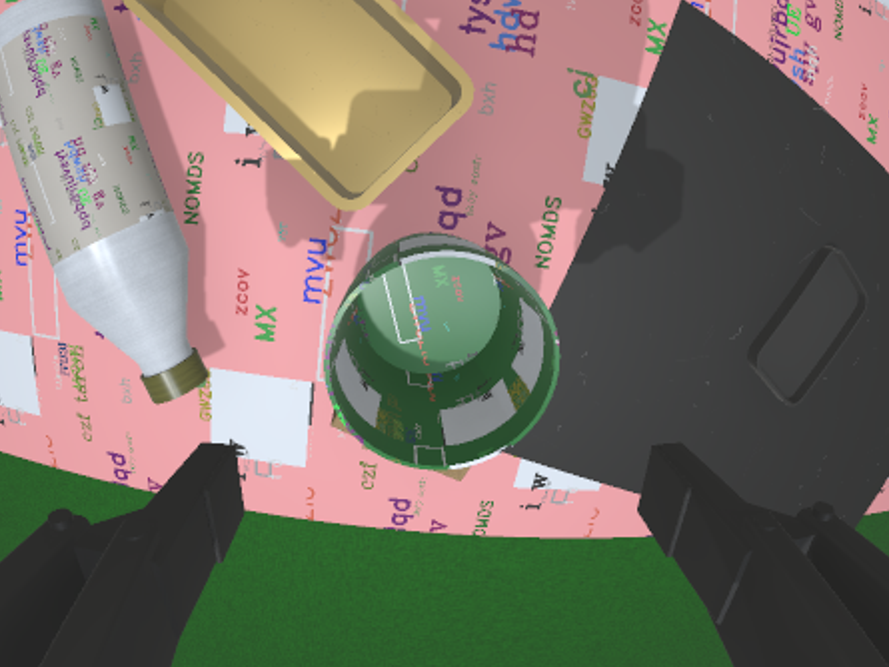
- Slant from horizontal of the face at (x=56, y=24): 42 deg
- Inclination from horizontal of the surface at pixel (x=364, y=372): 85 deg
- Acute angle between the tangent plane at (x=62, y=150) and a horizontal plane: 18 deg
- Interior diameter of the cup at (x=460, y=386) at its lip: 3.0 inches
